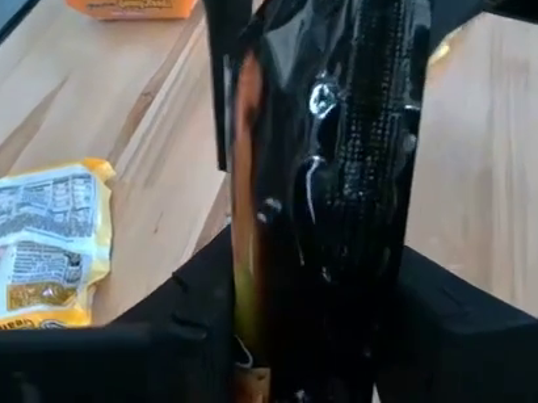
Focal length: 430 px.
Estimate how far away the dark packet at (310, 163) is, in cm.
7.2
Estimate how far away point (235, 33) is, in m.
0.12
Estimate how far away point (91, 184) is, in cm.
28.0
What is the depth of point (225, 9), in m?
0.12
